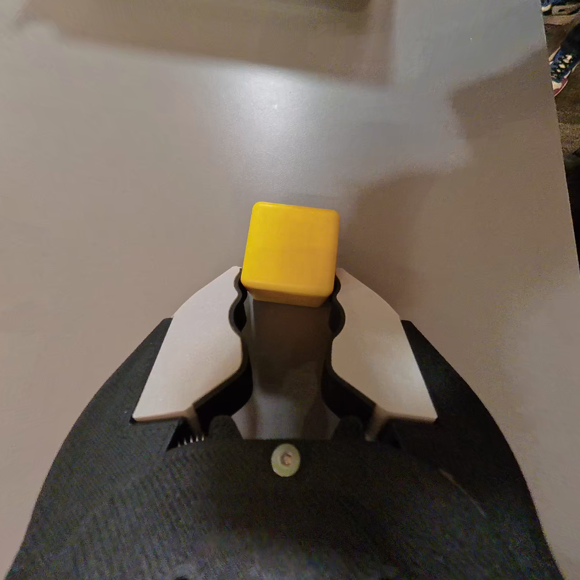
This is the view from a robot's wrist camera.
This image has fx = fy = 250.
How far back from the lens is the spot at (481, 319)? [millimeters]
Answer: I'd estimate 147 mm.
How far is the spot at (445, 191) from where the picture was taken? [millimeters]
Answer: Maybe 165 mm.
Which is closest to the camera between the spot at (52, 458) and the spot at (326, 543)?
Answer: The closer one is the spot at (326, 543).
